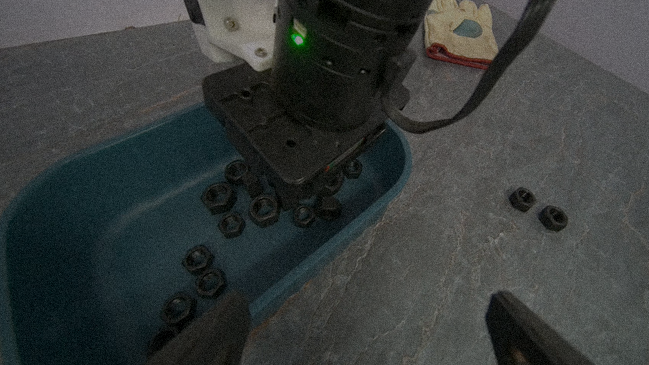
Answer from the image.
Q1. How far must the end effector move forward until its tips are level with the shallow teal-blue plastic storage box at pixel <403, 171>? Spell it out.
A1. eleven centimetres

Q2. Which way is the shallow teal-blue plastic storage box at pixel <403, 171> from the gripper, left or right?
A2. right

